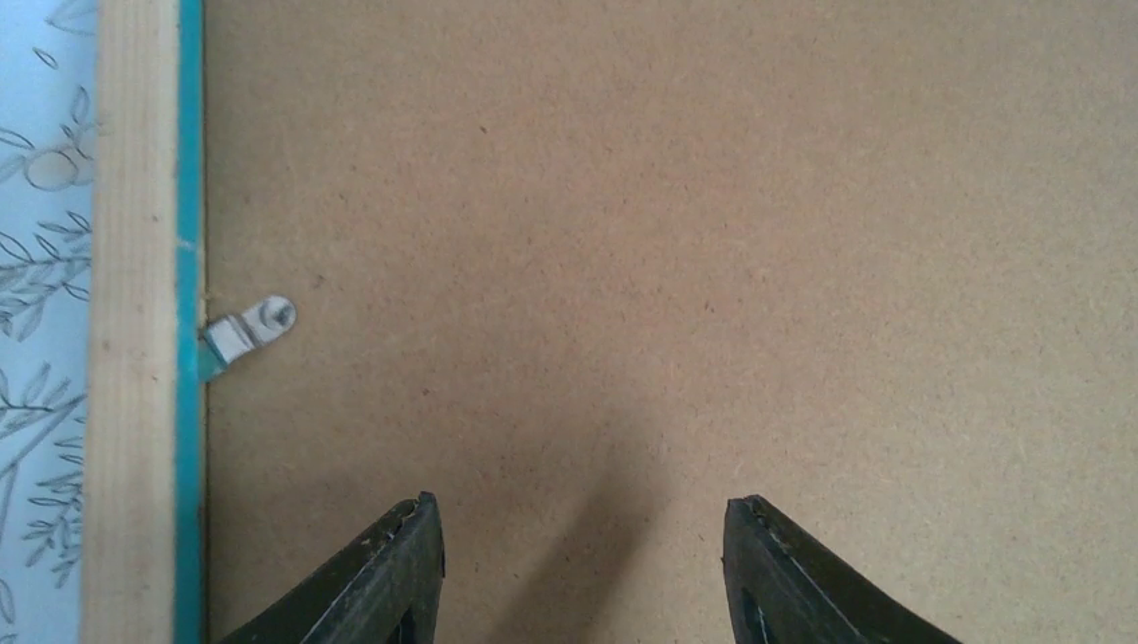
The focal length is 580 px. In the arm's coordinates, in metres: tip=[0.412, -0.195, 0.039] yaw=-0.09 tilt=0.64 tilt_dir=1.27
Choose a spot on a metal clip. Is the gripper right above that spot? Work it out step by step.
Metal clip: at (239, 334)
Spot straight below the gripper: (563, 508)
Gap right in the picture ≈ -0.067 m
Gap up in the picture ≈ 0.036 m
Picture right, in the arm's axes = (cos(yaw), sin(yaw)) = (cos(-0.09), sin(-0.09)) = (0.996, -0.090)
Picture up, in the arm's axes = (-sin(yaw), cos(yaw)) = (0.090, 0.996)
Move = gap right · picture right + gap up · picture up = -0.067 · (0.996, -0.090) + 0.036 · (0.090, 0.996) = (-0.063, 0.042) m
Target = tip + move = (0.412, -0.195) + (-0.063, 0.042) = (0.349, -0.153) m
Distance to move = √((-0.063)² + 0.042²) = 0.076 m
Lined up (within 0.02 m)? 0.076 ≥ 0.02, so no
